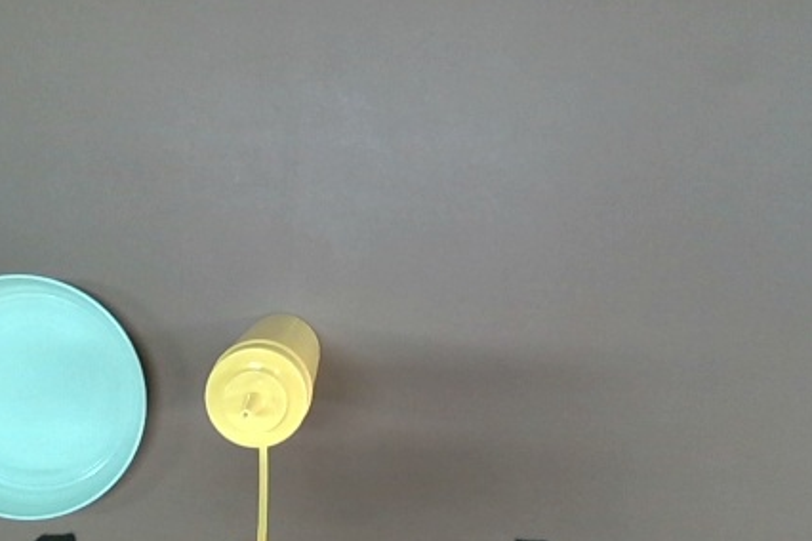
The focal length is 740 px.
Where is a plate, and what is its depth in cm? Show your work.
Position in the image: (23, 395)
Opposite edges: (22, 275), (22, 519)
Size in the image = 519 - 275 = 244 px
Physical size ≈ 19.7 cm
Depth = focal length · physical size / size in the image = 740 · 19.7 / 244 = 59.7 cm
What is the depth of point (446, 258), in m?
0.591
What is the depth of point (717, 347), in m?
0.593
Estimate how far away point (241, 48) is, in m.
0.583
